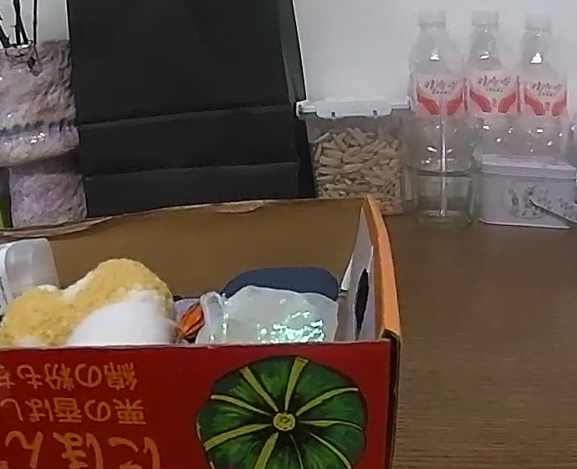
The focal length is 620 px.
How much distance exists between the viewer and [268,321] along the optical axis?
24.1cm

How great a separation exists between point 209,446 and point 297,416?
1.37 inches

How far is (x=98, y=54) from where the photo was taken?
682 mm

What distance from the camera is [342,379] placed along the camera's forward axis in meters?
0.201

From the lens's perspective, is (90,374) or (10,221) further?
(10,221)

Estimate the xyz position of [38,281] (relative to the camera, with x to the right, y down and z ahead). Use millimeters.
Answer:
(-164, 27, 388)

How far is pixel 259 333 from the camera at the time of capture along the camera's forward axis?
0.770ft

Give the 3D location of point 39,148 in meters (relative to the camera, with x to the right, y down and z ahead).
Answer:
(-0.295, -0.114, 0.711)

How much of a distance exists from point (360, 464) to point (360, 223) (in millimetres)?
214

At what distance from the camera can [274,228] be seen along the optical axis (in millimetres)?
423

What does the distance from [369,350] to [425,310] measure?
0.221m

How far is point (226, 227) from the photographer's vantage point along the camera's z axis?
0.426 meters

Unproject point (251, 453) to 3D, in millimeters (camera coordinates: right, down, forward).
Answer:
(-13, 77, 212)

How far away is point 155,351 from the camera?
202 mm

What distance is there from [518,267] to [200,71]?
0.387 m

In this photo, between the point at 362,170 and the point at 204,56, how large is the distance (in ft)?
0.684

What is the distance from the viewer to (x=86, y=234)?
0.439 m

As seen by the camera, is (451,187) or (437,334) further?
(451,187)

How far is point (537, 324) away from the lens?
0.378 meters

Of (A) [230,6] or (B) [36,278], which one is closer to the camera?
(B) [36,278]

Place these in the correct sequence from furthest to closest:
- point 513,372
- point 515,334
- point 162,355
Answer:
point 515,334
point 513,372
point 162,355

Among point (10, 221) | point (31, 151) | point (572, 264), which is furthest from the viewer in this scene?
point (10, 221)

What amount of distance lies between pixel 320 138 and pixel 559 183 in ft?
0.836
